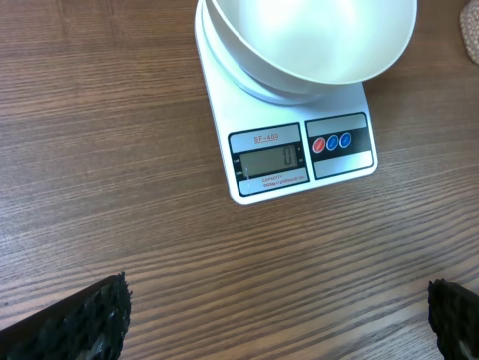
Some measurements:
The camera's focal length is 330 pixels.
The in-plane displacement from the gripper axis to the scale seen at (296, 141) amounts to 0.9 cm right and 2.5 cm down.
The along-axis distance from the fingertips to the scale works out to 20.9 cm.
